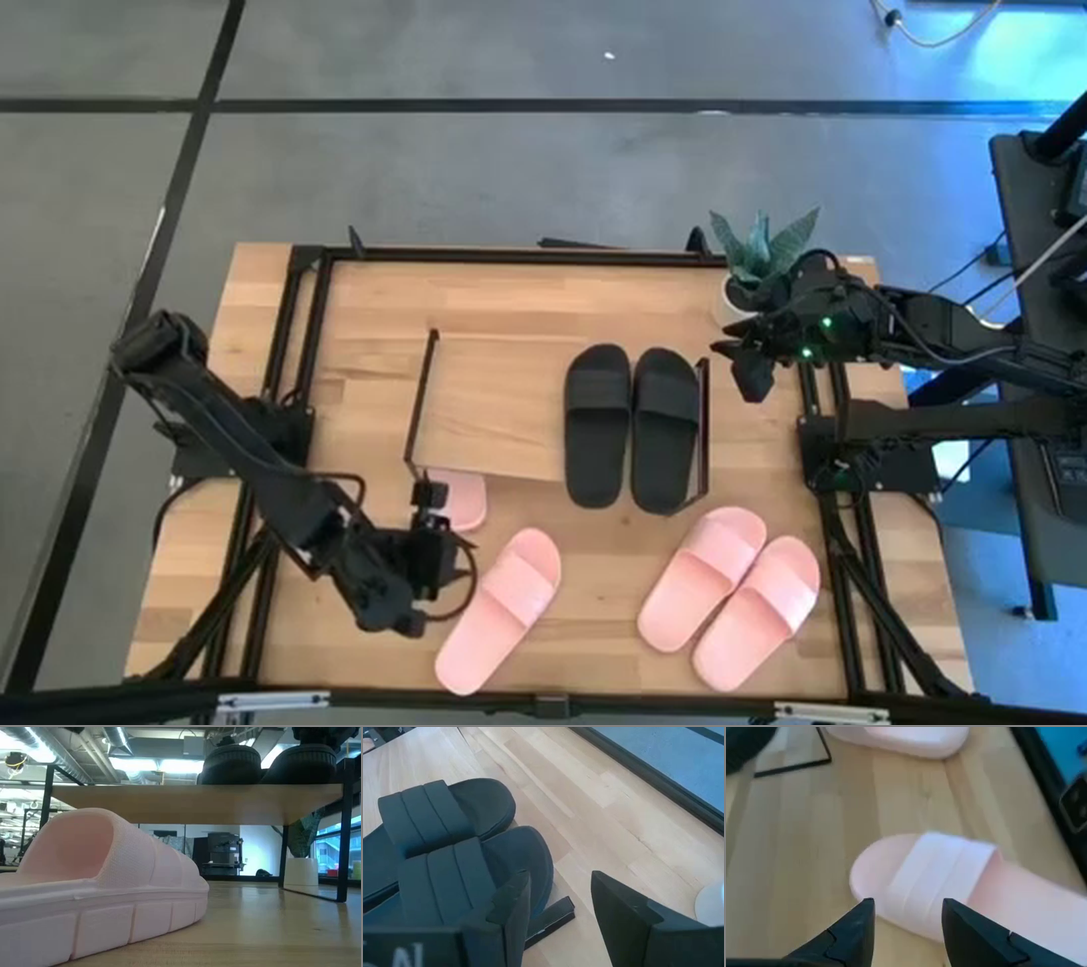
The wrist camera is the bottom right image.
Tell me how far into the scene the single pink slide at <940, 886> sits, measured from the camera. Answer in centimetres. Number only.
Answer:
22.4
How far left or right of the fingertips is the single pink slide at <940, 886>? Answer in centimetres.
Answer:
right: 4.4
